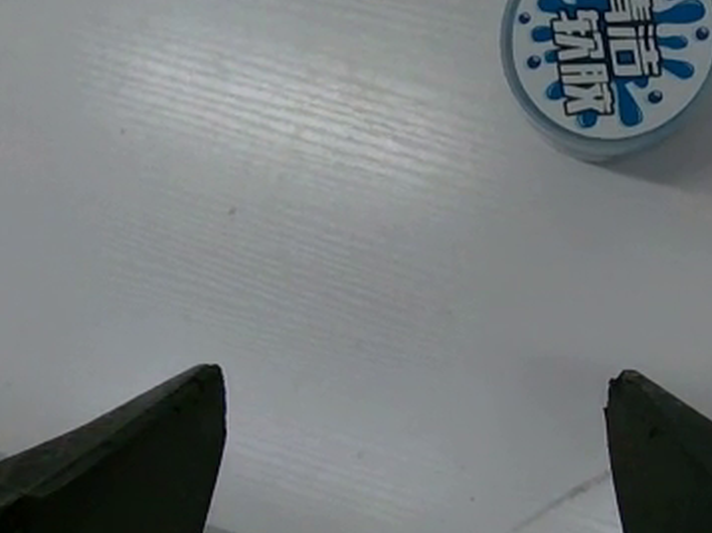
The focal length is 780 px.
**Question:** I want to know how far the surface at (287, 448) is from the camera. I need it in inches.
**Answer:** Approx. 13.1 in.

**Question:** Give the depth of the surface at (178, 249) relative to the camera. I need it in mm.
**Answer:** Approx. 342 mm.

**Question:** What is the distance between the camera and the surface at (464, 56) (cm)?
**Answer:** Approx. 30.0 cm.

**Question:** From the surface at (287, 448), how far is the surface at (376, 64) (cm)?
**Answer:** Approx. 16.3 cm.

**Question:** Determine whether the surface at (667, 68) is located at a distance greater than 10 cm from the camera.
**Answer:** Yes.

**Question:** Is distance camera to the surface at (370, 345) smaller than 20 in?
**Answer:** Yes.

